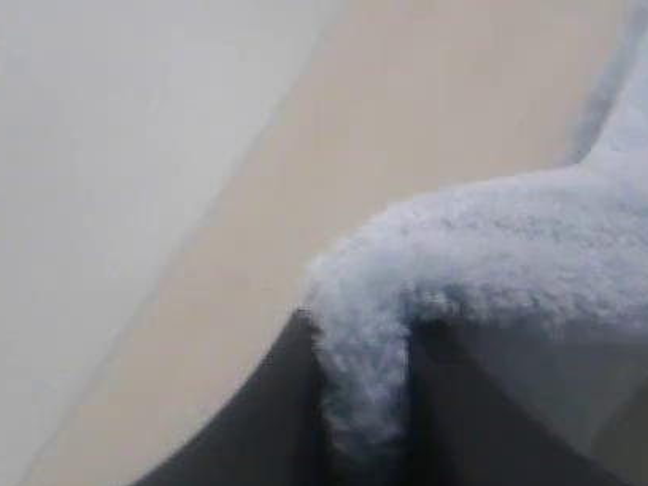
Between the spot at (615, 13) and the spot at (277, 302), what's closest to the camera? spot at (615, 13)
From where this photo was taken, how far away is the spot at (443, 416)? Measure in cm. 8.4
Between the spot at (342, 340) and the spot at (46, 401), what's closest to the camera? spot at (342, 340)
Tell me the distance from the camera to the spot at (169, 77). Measure in cm. 59.3
How much distance separates the camera from the spot at (189, 156)? Measure in cm. 63.5
Report the point-to-point distance between the spot at (342, 340) and the spot at (46, 401). Measure in cm. 64.4
